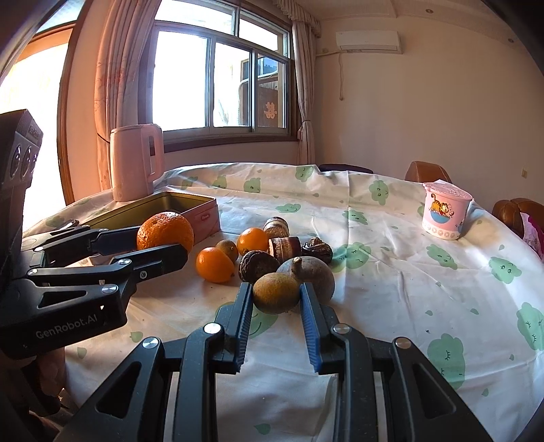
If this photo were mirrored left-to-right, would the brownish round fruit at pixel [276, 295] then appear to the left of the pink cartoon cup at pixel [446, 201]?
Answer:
no
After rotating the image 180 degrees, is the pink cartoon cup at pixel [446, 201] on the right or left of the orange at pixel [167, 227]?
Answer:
left
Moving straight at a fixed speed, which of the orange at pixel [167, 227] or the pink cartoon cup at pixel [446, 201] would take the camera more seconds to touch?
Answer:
the pink cartoon cup
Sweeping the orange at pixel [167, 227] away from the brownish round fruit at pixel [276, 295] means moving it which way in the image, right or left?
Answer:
left
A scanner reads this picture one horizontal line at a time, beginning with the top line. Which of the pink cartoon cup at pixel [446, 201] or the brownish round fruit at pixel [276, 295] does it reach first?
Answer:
the pink cartoon cup
